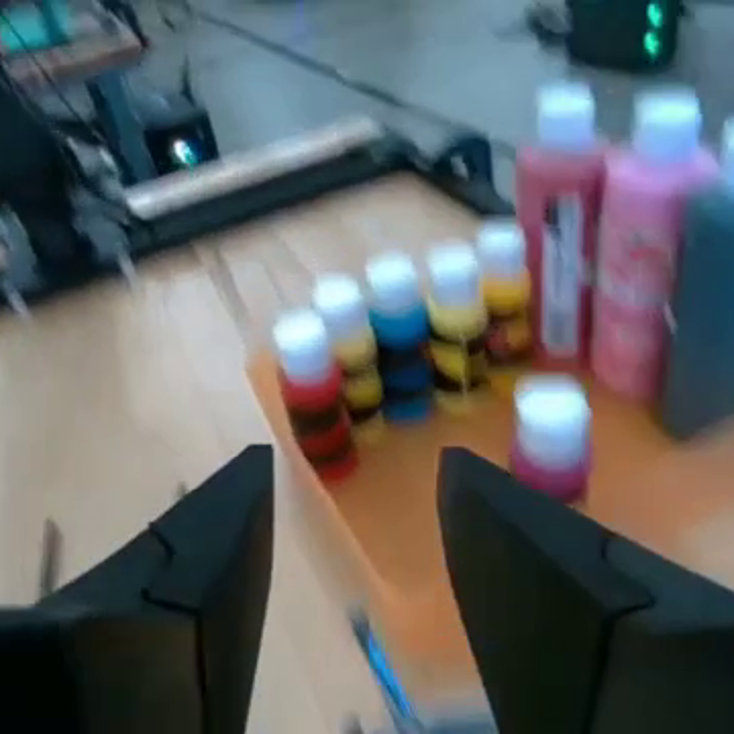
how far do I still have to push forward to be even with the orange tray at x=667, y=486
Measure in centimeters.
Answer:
19.6 cm
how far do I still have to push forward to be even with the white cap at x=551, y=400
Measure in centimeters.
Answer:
14.3 cm
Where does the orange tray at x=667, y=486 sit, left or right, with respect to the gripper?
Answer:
Right
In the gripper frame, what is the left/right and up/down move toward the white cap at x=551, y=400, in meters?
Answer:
Right: 0.088 m and down: 0.050 m
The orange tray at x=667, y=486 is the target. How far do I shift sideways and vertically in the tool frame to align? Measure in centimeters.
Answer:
Right: 17.6 cm and down: 12.1 cm
